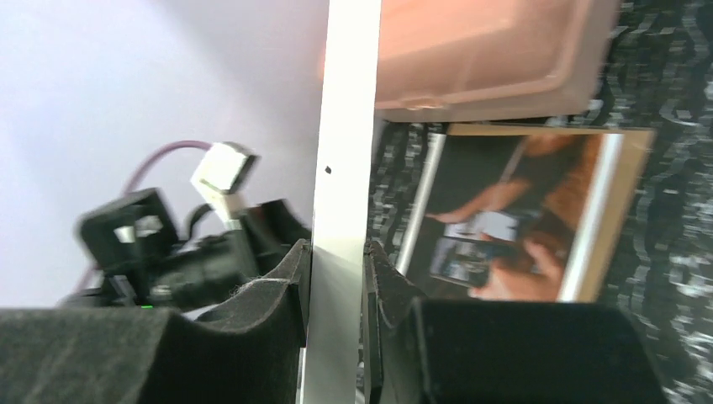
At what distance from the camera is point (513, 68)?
1.347ft

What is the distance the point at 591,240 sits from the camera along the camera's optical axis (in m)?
0.43

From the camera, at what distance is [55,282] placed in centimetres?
53.5

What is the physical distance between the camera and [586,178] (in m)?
0.45

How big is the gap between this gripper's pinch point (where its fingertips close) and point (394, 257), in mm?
545

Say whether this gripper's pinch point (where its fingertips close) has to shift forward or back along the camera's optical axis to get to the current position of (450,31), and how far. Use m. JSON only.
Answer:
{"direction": "forward", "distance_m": 0.270}

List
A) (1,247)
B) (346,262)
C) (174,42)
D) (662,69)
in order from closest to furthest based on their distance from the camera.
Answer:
(346,262), (662,69), (1,247), (174,42)

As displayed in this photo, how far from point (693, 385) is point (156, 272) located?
0.50m

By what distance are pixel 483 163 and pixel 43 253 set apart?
0.68m

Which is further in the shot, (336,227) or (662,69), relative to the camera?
(662,69)

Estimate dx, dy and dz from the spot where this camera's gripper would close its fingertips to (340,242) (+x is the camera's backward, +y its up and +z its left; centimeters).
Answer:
(0.7, 0.3, -0.2)

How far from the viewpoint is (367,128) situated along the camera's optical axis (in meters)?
0.14

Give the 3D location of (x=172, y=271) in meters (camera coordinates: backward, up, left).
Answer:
(-0.319, -0.058, 0.162)

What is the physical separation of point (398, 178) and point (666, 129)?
1.380ft

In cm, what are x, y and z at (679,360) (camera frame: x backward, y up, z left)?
(-34.8, -14.9, -31.1)

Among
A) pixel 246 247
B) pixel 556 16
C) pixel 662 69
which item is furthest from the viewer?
pixel 662 69

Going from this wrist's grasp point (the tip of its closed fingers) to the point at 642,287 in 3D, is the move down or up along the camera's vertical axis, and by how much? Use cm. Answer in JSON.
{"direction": "down", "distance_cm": 6.9}

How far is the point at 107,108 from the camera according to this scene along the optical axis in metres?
0.55

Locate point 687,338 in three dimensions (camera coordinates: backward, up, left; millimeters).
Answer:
(-348, -128, -319)

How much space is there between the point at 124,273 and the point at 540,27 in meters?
0.47

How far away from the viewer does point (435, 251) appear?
2.002 ft

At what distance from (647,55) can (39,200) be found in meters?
0.83

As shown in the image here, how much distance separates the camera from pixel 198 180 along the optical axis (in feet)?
1.04

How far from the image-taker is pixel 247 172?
33.4cm

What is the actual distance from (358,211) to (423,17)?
0.41 meters

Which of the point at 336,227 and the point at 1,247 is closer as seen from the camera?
the point at 336,227

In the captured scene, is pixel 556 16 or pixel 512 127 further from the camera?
pixel 512 127
